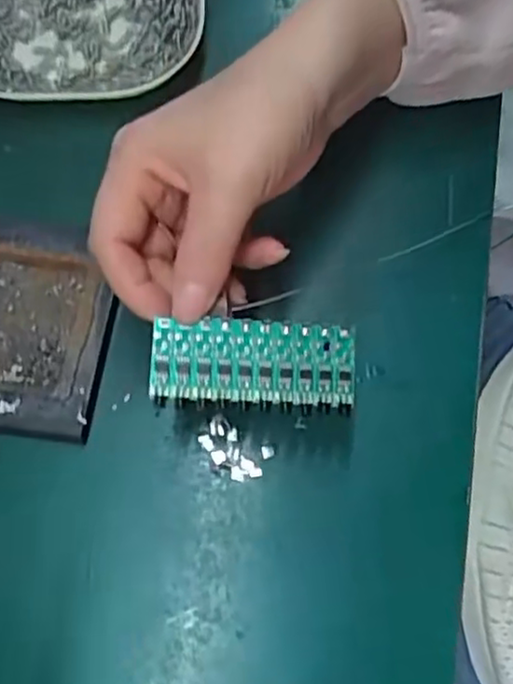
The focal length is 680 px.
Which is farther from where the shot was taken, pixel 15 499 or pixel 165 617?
pixel 15 499

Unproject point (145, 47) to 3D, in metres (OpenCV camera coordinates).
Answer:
(-0.060, -0.161, 0.372)

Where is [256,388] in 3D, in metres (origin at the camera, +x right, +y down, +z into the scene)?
(0.001, 0.018, 0.268)

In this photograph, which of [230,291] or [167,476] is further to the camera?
[167,476]

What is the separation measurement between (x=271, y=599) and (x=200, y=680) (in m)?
0.042

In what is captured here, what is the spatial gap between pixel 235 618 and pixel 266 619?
0.043 ft

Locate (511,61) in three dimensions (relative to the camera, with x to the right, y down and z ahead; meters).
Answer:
(0.123, -0.136, 0.319)

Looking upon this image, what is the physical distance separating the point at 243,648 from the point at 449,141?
0.886 feet

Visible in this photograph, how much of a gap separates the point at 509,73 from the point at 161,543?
27.9 cm

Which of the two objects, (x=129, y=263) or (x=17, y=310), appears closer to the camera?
(x=129, y=263)

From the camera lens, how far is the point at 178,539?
30.1 cm

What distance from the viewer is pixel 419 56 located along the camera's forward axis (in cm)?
30.6

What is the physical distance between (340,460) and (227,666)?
0.320 feet

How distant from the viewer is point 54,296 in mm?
332

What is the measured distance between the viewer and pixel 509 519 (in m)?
0.388

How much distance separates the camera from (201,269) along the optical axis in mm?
260

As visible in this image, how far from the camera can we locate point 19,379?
1.046 ft

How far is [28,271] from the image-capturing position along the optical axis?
336 millimetres

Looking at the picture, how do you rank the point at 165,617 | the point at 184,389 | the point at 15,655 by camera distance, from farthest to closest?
the point at 15,655 → the point at 165,617 → the point at 184,389

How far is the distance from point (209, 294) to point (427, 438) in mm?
123

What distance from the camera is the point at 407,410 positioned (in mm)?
311

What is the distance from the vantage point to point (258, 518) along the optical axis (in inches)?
11.94

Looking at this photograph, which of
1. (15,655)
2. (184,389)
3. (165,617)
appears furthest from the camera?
(15,655)
